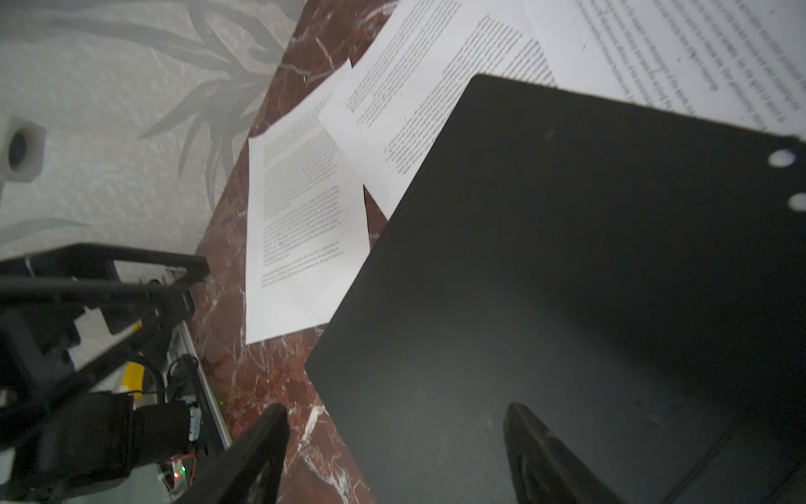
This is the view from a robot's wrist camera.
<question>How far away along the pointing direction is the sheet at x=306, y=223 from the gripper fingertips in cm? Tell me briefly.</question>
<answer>I'd say 25.8 centimetres.</answer>
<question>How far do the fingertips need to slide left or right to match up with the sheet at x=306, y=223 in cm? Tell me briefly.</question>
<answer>Roughly 9.8 centimetres to the left.</answer>
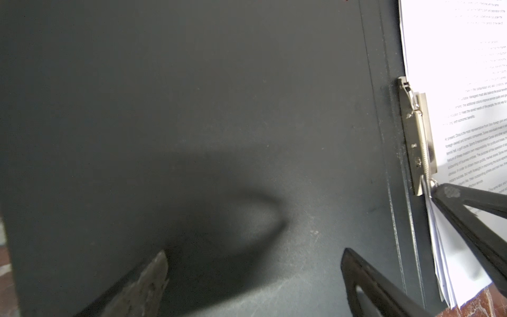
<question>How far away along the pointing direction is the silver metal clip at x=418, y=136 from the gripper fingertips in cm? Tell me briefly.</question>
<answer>I'd say 7.5 centimetres.</answer>
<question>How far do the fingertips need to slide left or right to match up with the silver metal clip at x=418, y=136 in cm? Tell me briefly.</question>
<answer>Roughly 13.8 centimetres to the right.</answer>
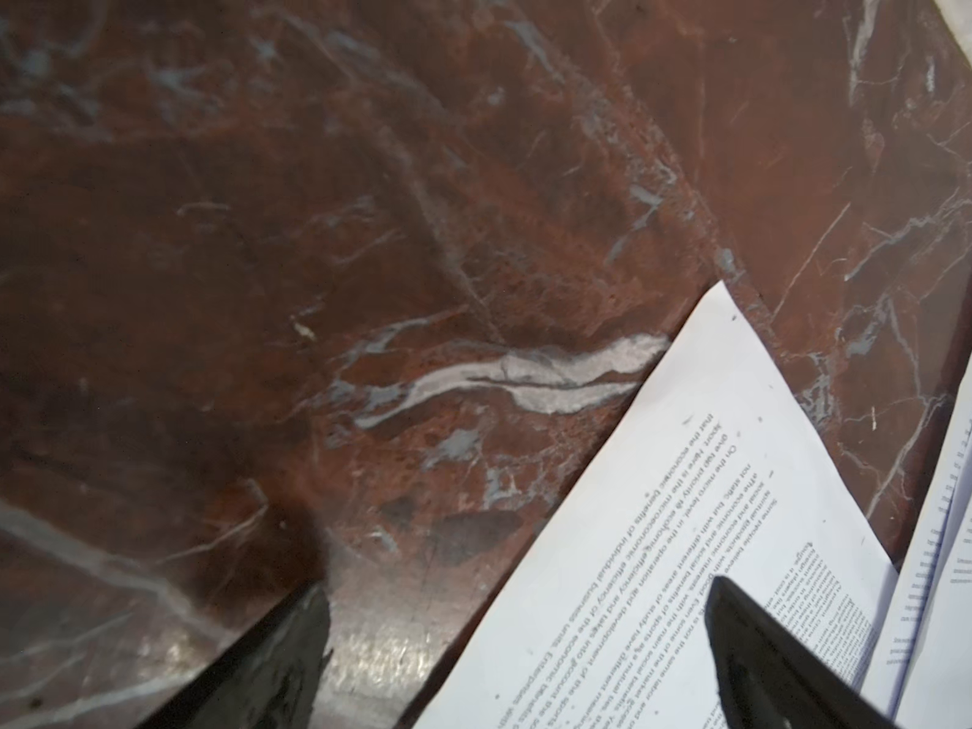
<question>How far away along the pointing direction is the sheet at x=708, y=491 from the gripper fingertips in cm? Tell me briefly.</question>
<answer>I'd say 5.5 centimetres.</answer>
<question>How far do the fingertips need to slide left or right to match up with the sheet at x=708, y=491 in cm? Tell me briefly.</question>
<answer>Roughly 7.2 centimetres to the right.</answer>
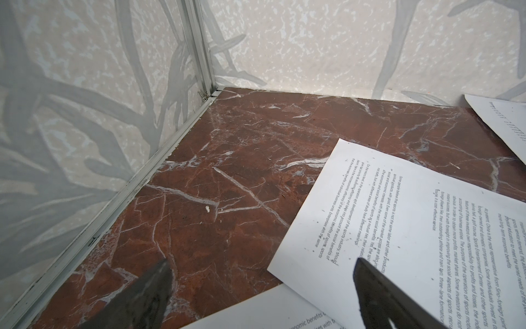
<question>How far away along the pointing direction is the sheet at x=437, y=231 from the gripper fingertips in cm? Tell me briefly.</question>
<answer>I'd say 7.4 centimetres.</answer>
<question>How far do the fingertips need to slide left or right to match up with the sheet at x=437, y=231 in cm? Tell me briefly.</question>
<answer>Roughly 17.8 centimetres to the right.</answer>
